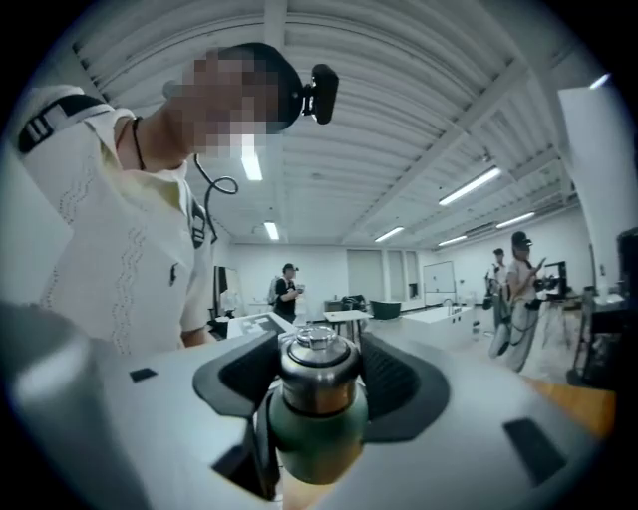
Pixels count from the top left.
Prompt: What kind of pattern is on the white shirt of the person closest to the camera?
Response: It has vertical wavy or zigzag lines made of small dots or holes running down the front.

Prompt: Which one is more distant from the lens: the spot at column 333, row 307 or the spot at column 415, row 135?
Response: spot at column 333, row 307

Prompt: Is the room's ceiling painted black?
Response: No, the ceiling is white.

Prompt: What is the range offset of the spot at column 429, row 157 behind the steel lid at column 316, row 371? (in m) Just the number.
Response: 1.49

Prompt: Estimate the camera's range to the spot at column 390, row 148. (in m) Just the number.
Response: 1.65

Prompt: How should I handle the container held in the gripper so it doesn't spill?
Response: Keep it upright with a steady grip around its body, and make sure its top is closed before moving it.

